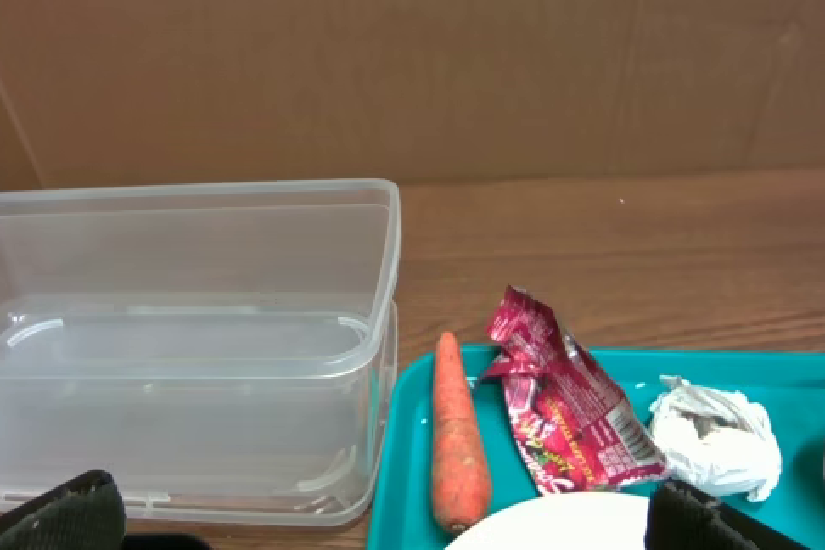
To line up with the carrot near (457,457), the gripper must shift right.
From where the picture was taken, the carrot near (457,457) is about 263mm away.
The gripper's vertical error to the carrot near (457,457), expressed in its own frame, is 108mm down.
